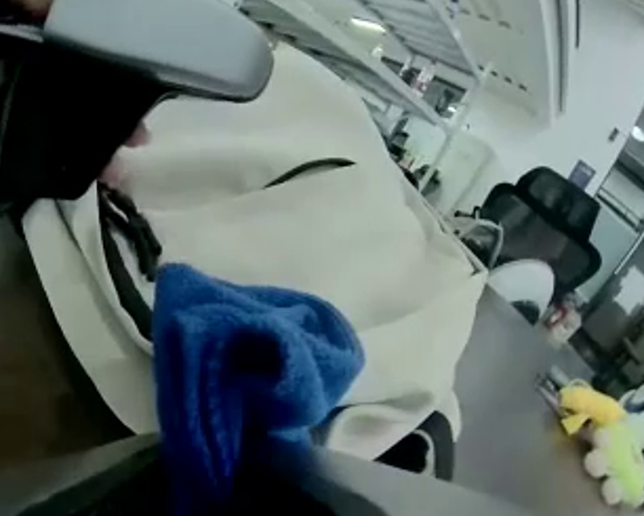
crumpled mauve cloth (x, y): not in view
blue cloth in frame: Y
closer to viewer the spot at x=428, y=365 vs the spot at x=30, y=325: the spot at x=30, y=325
